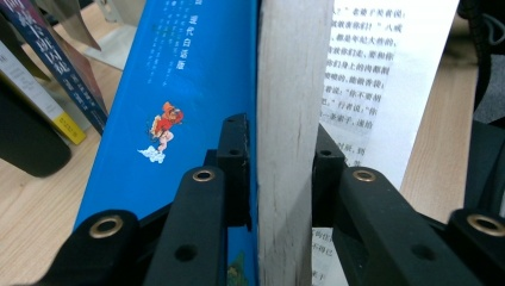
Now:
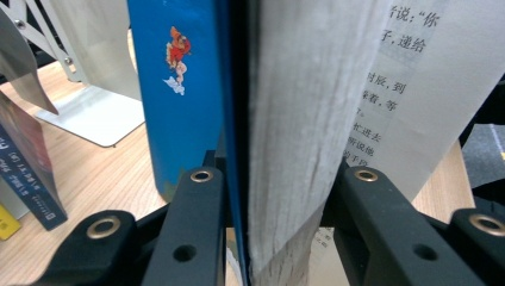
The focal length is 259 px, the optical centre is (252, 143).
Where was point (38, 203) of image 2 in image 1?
[95, 116]
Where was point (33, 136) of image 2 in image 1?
[85, 69]
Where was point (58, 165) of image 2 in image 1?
[106, 92]
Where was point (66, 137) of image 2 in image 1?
[109, 71]
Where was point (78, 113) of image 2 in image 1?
[116, 50]
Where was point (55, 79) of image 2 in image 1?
[95, 19]
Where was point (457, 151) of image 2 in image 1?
[469, 79]
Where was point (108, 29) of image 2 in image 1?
out of view
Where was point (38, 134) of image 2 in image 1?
[88, 68]
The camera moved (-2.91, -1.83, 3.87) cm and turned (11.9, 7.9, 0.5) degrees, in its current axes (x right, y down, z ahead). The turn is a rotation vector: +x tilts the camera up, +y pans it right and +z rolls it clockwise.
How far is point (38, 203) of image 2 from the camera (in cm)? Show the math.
Match in image 1: (95, 116)
Lens distortion: small
Corrected for the turn = (95, 116) rotated by (-11.9, -7.9, -0.5) degrees = (41, 172)
Shift in y = 172 - 203 = -31 px
Pixels from centre = 172 - 143 = 29 px
Depth = (focal length * move down - pixels from centre * move ahead) / shift = (259 * (-1.83) - 29 * 3.87) / (-31) = (-473.97 - 112.23) / (-31) = -586.2 / (-31) = 18.9 cm
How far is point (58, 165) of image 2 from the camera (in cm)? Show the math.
Match in image 1: (106, 92)
Lens distortion: small
Corrected for the turn = (106, 92) rotated by (-11.9, -7.9, -0.5) degrees = (58, 146)
Shift in y = 146 - 165 = -19 px
Pixels from centre = 146 - 143 = 3 px
Depth = (focal length * move down - pixels from centre * move ahead) / shift = (259 * (-1.83) - 3 * 3.87) / (-19) = (-473.97 - 11.61) / (-19) = -485.58 / (-19) = 25.6 cm
